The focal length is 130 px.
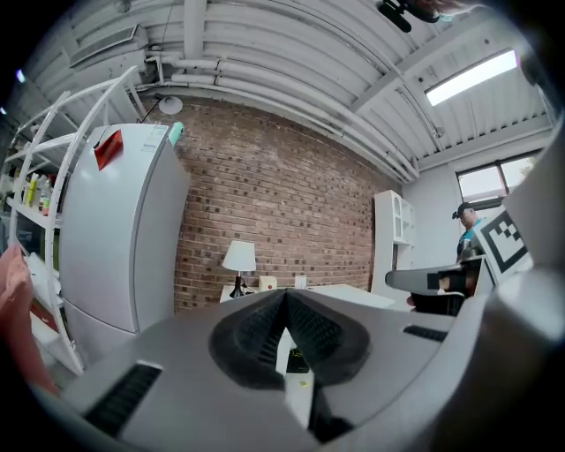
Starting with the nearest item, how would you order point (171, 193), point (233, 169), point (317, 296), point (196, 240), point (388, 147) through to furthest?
1. point (317, 296)
2. point (171, 193)
3. point (196, 240)
4. point (233, 169)
5. point (388, 147)

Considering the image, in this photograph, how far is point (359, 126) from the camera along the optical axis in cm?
126.9

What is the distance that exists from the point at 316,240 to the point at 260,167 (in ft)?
2.76

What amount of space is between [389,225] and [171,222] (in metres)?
2.04

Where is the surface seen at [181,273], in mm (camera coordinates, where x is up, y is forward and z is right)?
(-352, 800, -741)

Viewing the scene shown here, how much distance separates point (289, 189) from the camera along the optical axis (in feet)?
3.87

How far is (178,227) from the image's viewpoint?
0.75 meters

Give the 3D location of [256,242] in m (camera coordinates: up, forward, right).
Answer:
(-0.137, 1.031, -0.211)

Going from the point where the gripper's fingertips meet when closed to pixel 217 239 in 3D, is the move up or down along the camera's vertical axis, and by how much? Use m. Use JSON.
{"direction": "down", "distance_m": 0.056}

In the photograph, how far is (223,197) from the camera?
966 mm

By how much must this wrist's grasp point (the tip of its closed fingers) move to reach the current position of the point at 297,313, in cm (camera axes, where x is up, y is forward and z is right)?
(-1.2, -2.4, 0.3)

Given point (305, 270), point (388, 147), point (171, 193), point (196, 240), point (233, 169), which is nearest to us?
point (171, 193)

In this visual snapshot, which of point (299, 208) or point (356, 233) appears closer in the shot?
point (299, 208)

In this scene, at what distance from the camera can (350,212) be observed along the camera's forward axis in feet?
4.74

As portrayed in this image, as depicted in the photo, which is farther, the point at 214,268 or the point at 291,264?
the point at 291,264

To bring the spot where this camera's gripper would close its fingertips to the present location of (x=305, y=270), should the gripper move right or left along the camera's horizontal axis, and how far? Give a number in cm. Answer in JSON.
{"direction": "right", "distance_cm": 19.0}

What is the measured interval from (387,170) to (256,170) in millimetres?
2253

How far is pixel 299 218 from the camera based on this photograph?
119.3 cm

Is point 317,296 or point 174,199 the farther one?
point 174,199

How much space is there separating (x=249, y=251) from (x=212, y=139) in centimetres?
99.8

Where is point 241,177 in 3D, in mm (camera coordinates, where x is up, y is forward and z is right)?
(394, 1028, -342)

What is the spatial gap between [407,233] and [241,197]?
2294mm

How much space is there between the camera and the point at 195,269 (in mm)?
842

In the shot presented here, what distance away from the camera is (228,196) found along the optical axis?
3.213 feet

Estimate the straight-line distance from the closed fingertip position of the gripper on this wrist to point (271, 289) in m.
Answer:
0.88

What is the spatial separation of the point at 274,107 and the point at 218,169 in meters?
0.94

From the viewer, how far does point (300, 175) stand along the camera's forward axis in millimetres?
1237
